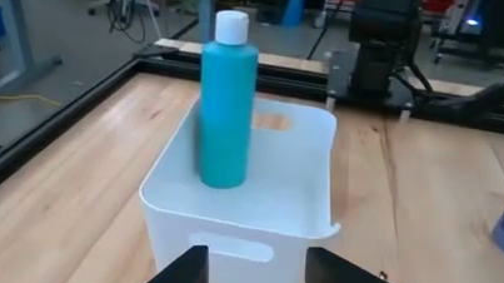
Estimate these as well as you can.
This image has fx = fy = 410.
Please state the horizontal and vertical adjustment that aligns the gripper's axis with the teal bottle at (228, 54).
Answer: 0.6 centimeters left, 5.3 centimeters up
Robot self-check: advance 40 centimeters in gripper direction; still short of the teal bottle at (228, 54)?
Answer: No
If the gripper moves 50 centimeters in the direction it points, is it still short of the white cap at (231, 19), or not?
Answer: No
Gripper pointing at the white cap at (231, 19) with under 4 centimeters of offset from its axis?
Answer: No
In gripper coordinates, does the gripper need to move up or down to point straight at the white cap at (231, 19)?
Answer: Up
